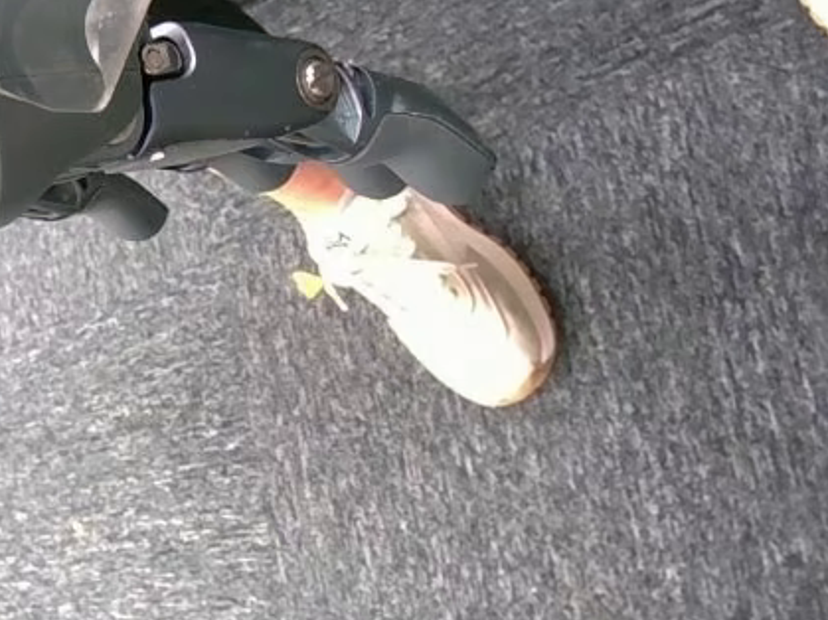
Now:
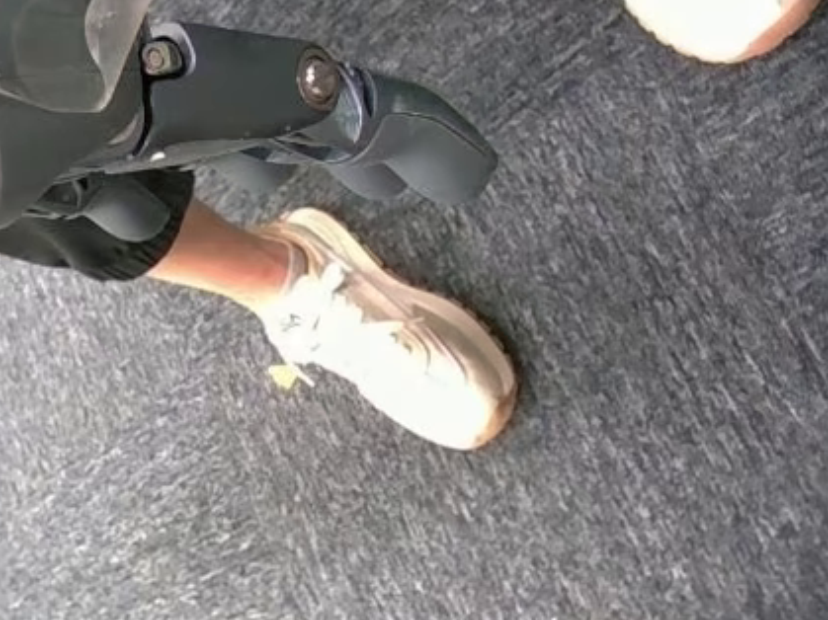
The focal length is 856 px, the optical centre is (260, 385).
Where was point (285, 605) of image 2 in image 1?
[261, 513]
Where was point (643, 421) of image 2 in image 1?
[677, 419]
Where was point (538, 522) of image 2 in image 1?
[542, 493]
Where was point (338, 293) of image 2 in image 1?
[396, 221]
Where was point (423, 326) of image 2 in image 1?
[474, 273]
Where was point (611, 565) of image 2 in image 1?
[605, 551]
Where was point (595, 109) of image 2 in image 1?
[717, 79]
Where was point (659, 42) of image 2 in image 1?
[811, 20]
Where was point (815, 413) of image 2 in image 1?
out of view
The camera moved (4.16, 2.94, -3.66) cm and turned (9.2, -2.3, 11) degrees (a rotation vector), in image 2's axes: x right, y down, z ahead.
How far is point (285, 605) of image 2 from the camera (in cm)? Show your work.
Match in image 1: (261, 513)
Lens distortion: small
With the camera's turn undone = (261, 513) rotated by (-9.2, 2.3, -11) degrees = (335, 652)
Parallax in x = 335 - 285 = 50 px
Pixels from centre = 335 - 260 = 75 px
Depth = (focal length * move right - pixels from centre * move ahead) / parallax = (856 * 4.16 - 75 * (-3.66)) / 50 = (3560.96 - (-274.5)) / 50 = 3835.46 / 50 = 76.7 cm
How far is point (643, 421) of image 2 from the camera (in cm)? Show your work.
Match in image 1: (677, 419)
Lens distortion: small
With the camera's turn undone = (677, 419) rotated by (-9.2, 2.3, -11) degrees = (738, 473)
Parallax in x = 738 - 643 = 95 px
Pixels from centre = 738 - 260 = 478 px
Depth = (focal length * move right - pixels from centre * move ahead) / parallax = (856 * 4.16 - 478 * (-3.66)) / 95 = (3560.96 - (-1749.48)) / 95 = 5310.44 / 95 = 55.9 cm
